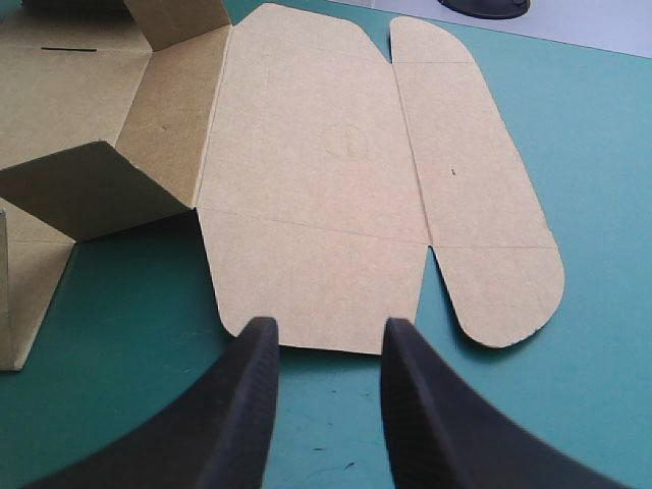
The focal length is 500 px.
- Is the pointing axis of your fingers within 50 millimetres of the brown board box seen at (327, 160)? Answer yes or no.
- Yes
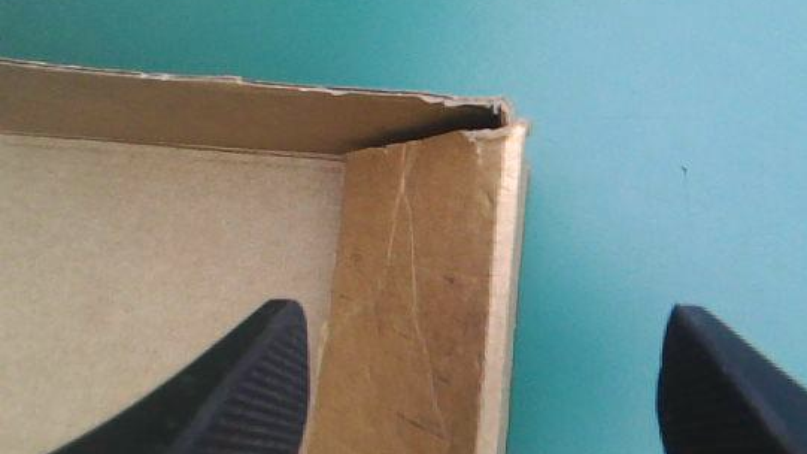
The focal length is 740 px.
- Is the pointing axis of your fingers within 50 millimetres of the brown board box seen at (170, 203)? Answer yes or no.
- No
